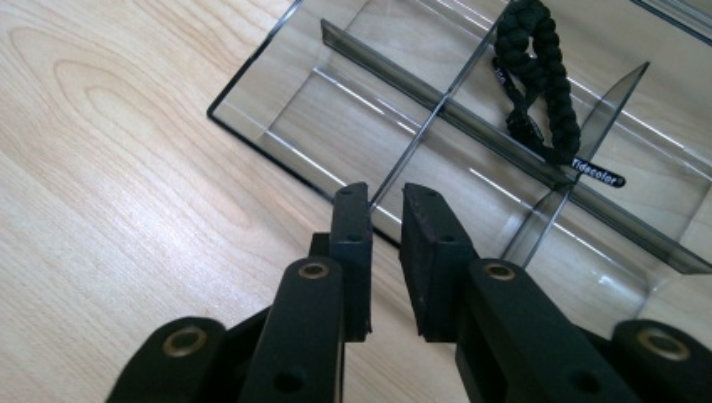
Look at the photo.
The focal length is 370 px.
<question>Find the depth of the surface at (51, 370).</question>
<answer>15.3 cm.</answer>
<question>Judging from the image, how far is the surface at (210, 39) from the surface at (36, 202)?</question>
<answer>10.9 cm.</answer>
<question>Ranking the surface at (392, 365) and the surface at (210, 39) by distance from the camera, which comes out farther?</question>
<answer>The surface at (210, 39).</answer>
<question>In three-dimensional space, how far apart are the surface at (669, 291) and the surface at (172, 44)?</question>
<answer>25.2 cm.</answer>
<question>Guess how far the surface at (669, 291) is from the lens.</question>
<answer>15.5 cm.</answer>
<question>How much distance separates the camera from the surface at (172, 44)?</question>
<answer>17.6 cm.</answer>
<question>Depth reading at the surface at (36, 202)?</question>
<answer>16.5 cm.</answer>
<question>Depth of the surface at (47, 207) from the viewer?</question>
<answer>16.4 cm.</answer>
